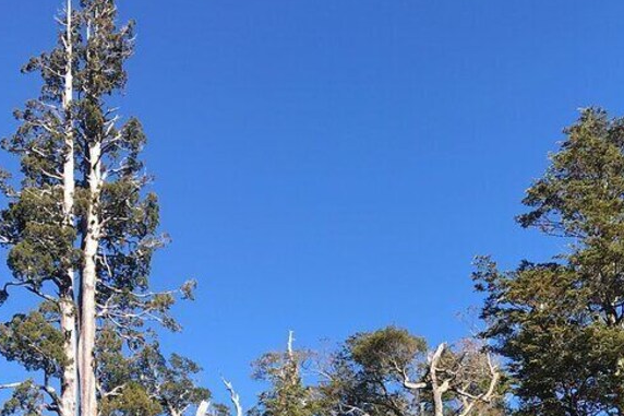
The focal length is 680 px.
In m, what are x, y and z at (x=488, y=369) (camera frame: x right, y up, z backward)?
(5.50, -5.04, -20.67)

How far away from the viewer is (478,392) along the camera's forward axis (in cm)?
2158

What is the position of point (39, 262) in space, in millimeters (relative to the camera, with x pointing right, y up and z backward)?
(-5507, -1116, -13970)

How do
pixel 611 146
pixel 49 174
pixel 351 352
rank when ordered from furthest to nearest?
1. pixel 351 352
2. pixel 49 174
3. pixel 611 146

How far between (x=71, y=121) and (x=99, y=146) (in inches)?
33.6

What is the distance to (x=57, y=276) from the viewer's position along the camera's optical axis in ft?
47.9

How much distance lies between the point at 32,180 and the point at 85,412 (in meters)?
5.31

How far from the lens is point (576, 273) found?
10.8m

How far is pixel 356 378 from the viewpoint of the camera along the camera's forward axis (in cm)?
2243

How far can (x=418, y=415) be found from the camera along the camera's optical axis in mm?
22312

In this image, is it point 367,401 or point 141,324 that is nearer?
point 141,324

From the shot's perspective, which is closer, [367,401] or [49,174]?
[49,174]

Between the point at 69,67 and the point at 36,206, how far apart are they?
410 centimetres

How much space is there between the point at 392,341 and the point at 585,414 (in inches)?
429

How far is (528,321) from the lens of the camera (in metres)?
10.5

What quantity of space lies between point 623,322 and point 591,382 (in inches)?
46.1

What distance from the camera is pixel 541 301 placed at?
1066cm

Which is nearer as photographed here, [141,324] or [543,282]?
[543,282]

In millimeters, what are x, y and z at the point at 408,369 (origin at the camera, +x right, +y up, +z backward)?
(3151, -5270, -21722)

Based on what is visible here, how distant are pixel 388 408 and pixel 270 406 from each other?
4488 millimetres

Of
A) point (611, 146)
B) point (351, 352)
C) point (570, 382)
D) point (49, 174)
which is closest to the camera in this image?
point (570, 382)

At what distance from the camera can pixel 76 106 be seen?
1637cm

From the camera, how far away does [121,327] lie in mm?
15557
